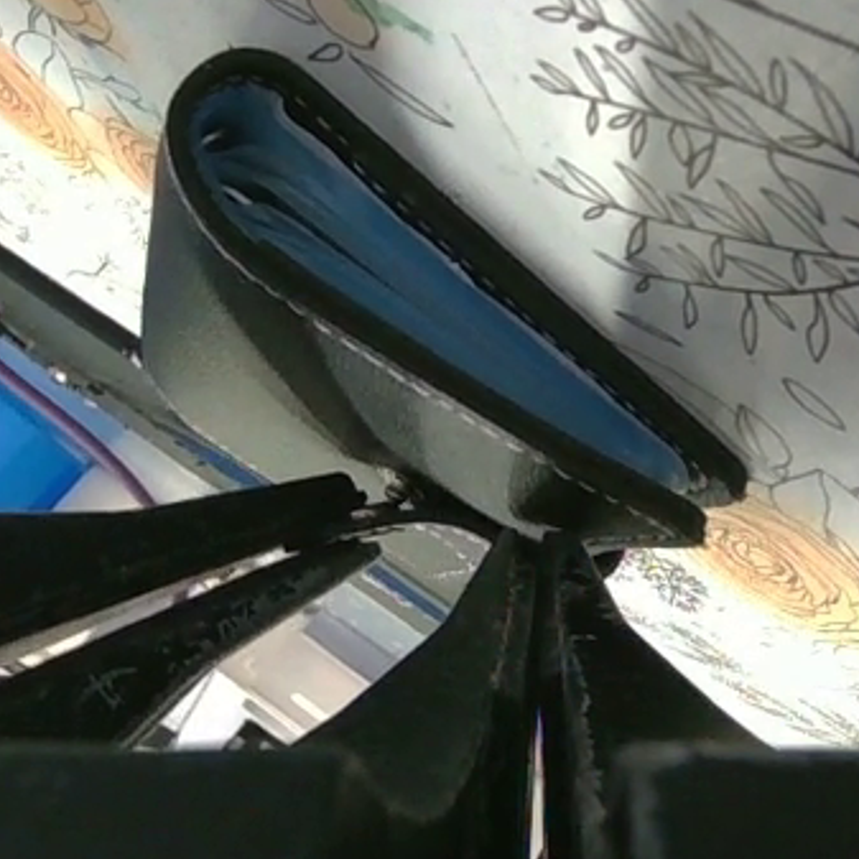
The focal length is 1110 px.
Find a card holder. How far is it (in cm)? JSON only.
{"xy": [365, 342], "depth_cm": 11.3}
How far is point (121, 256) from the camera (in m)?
0.23
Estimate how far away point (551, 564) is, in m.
0.13
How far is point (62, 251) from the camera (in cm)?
26.6
